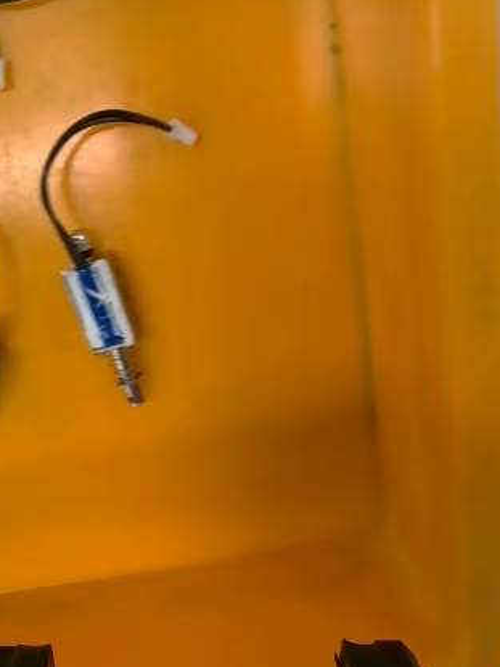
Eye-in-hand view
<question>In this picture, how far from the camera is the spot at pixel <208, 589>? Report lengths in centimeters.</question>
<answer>Approx. 23.0 centimeters.</answer>
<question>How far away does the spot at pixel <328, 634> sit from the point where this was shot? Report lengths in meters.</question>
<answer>Approx. 0.203 meters.</answer>
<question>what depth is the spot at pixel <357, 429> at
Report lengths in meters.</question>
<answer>Approx. 0.233 meters.</answer>
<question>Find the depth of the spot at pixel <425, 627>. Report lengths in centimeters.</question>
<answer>Approx. 19.9 centimeters.</answer>
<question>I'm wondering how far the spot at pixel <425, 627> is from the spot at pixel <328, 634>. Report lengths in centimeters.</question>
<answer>Approx. 3.0 centimeters.</answer>
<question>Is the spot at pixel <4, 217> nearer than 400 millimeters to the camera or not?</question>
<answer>Yes.</answer>
